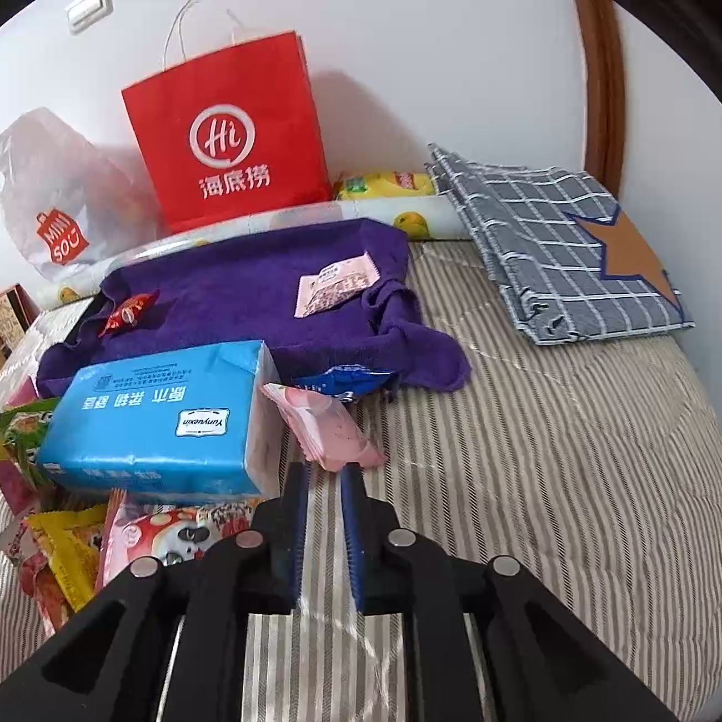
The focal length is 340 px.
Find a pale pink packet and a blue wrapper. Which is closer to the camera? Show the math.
Pale pink packet: at (329, 437), depth ~ 16.9 cm
Blue wrapper: at (351, 382), depth ~ 21.4 cm
Compare the depths: 16.9 < 21.4
Closer: pale pink packet
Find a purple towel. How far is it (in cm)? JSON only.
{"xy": [234, 289], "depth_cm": 33.9}
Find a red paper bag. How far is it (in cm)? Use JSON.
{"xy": [227, 124], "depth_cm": 30.3}
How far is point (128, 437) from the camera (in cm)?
15.8
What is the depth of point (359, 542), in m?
0.08
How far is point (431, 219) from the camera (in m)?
0.34
